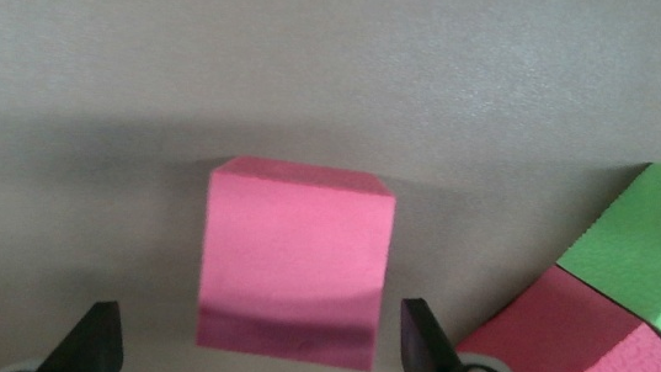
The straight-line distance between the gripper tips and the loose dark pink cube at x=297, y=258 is 1 in.
